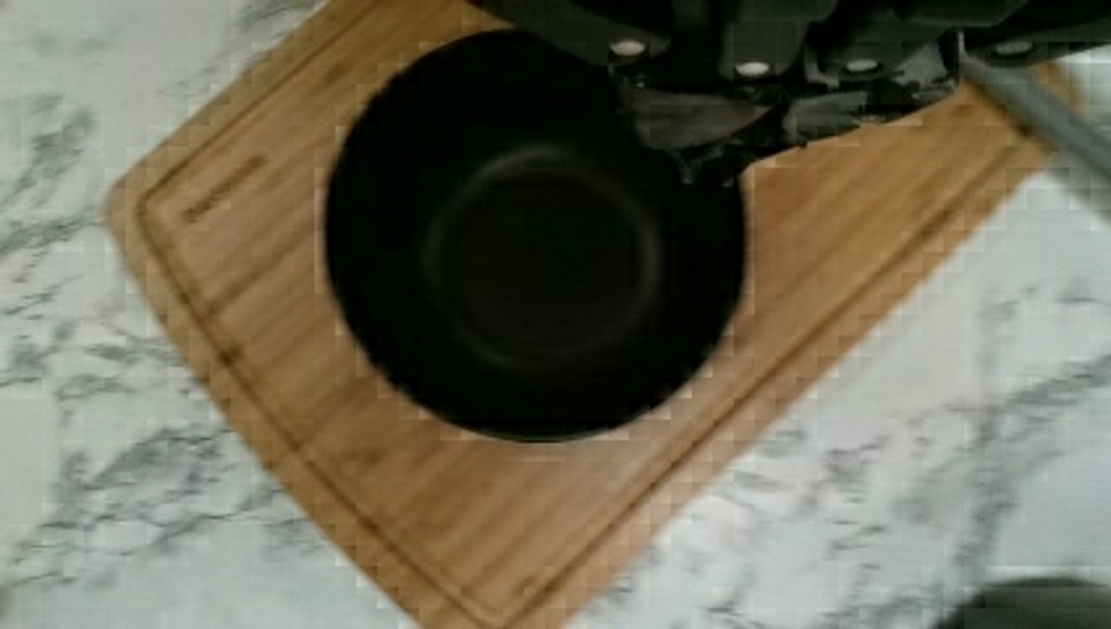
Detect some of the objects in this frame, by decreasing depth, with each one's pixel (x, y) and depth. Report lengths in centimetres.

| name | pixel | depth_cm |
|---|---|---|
| wooden cutting board | [218, 226] | 39.1 |
| black round object | [499, 245] | 38.0 |

